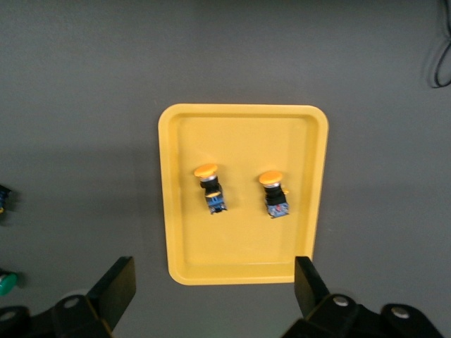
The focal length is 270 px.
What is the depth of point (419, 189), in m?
0.51
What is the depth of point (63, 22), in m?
0.40
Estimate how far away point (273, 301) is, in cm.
57.3
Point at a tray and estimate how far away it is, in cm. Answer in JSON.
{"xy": [244, 133], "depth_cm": 45.8}
